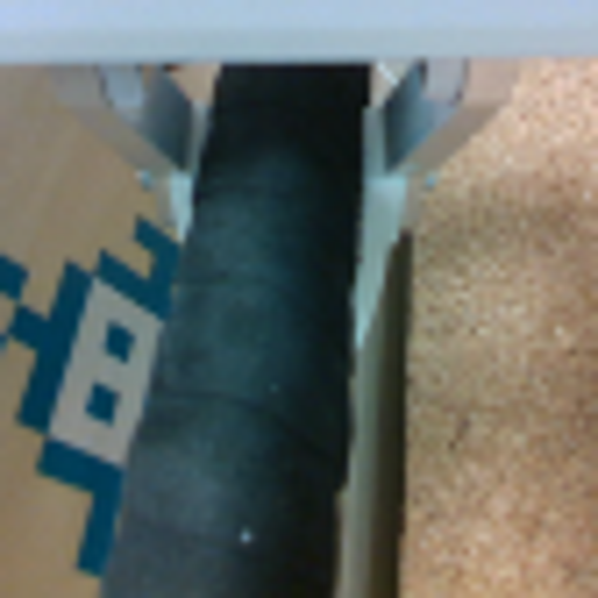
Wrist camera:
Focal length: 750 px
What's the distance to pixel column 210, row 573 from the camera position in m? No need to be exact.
0.10

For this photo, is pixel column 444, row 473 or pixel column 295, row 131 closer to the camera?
pixel column 295, row 131

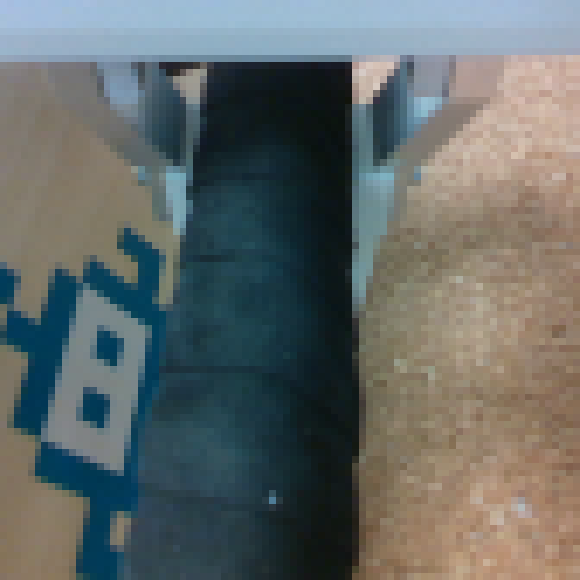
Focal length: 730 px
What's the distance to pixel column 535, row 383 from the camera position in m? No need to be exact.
0.24

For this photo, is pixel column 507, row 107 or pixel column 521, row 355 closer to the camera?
pixel column 521, row 355

